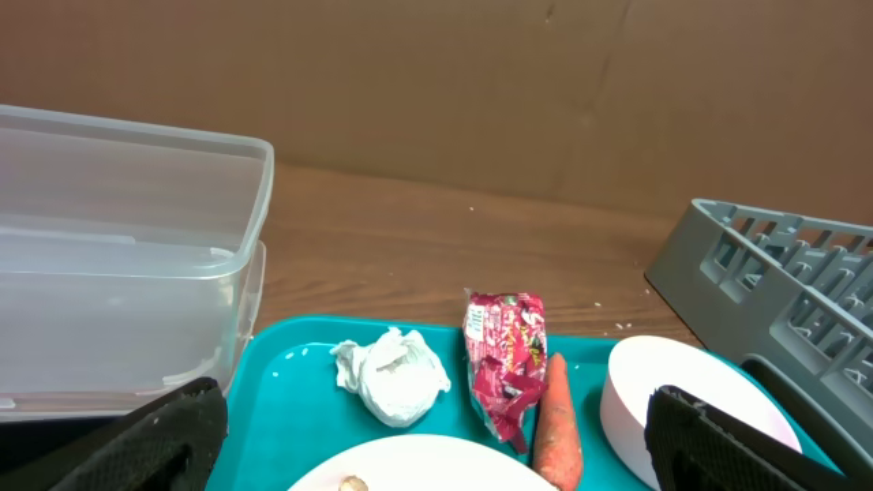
Does reaching the red crinkled snack wrapper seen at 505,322 mean moving the hand left or right? Reply in plain English. Answer: Confirmed: right.
Looking at the gripper, is the white bowl seen at 652,362 off to its left or its right? Reply in plain English. Answer: Right, no doubt.
Robot self-check: advance 50 centimetres in gripper direction; still short of the red crinkled snack wrapper? Answer: nope
Project the fingertip-to-white tissue vector onto the approach axis: how long is it? (Unit: cm) Reply in plain English. Answer: About 14.8 centimetres along the axis.
